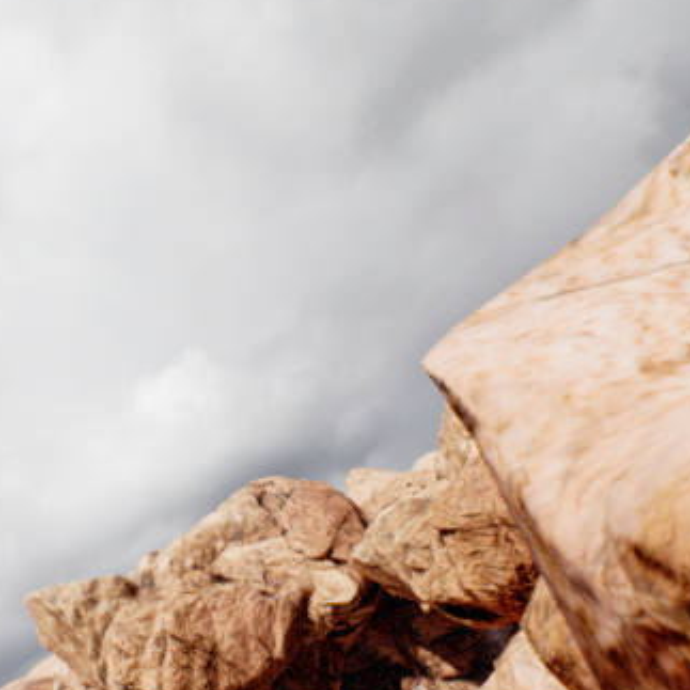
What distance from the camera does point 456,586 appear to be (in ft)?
212

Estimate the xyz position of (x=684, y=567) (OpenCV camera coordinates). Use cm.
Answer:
(311, 216, 682)

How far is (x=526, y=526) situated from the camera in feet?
30.6

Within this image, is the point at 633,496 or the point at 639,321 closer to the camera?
the point at 633,496

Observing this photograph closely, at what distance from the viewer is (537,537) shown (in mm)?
8904

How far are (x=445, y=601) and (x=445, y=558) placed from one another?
439 cm

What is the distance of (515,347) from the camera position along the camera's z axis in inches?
458

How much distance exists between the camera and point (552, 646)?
1962 cm

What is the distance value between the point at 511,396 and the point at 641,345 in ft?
6.37

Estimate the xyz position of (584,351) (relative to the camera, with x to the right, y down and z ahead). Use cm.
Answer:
(337, 23, 1086)

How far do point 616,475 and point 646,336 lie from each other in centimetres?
327

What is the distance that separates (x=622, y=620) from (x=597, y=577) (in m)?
0.51

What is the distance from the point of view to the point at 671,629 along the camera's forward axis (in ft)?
22.9

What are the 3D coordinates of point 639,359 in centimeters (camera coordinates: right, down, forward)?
(391, 34, 1029)

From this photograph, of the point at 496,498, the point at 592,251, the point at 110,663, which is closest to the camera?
the point at 592,251

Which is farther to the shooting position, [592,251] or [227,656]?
[227,656]

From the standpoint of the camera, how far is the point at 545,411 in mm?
9782

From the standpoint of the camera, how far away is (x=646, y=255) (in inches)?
550

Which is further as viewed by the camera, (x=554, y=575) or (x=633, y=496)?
(x=554, y=575)

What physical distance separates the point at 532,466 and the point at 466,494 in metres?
59.9

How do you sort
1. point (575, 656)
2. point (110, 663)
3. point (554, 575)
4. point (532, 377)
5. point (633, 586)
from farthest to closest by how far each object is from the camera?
point (110, 663) → point (575, 656) → point (532, 377) → point (554, 575) → point (633, 586)

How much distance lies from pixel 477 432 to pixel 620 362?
2.10m

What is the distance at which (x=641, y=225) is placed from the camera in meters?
15.1
